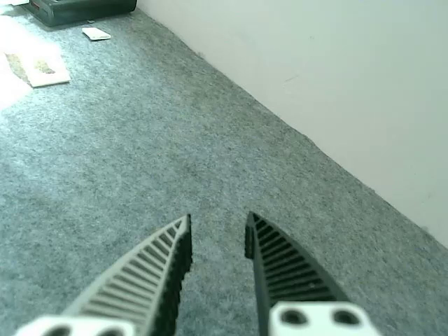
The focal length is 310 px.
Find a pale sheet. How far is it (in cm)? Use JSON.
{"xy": [38, 68], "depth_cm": 30.8}
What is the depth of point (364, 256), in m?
0.329
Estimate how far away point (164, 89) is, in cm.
37.5
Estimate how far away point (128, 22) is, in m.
0.443
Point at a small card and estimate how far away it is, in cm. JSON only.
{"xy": [96, 33], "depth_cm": 38.6}
